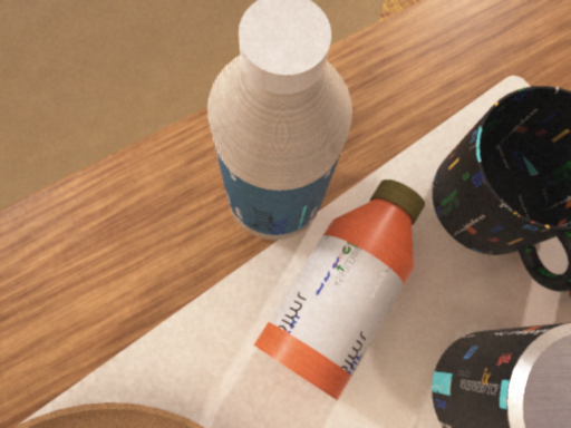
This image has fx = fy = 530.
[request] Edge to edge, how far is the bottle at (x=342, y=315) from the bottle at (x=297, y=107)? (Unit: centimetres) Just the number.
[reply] 1.1
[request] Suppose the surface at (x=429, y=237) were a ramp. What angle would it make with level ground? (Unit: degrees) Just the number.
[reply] 0
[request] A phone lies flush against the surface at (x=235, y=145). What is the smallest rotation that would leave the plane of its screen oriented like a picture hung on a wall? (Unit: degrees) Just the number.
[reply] 26
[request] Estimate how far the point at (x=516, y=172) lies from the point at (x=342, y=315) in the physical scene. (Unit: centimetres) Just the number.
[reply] 16.9
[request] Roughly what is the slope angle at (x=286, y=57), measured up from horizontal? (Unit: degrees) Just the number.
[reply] 0
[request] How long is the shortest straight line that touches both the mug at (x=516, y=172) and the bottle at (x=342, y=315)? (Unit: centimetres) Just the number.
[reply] 1.6
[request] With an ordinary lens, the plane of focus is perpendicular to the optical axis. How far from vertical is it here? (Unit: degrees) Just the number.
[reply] 75
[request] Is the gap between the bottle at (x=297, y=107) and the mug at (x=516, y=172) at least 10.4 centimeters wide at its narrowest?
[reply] no
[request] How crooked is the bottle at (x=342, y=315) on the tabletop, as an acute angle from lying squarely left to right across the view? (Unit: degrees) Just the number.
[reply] 58
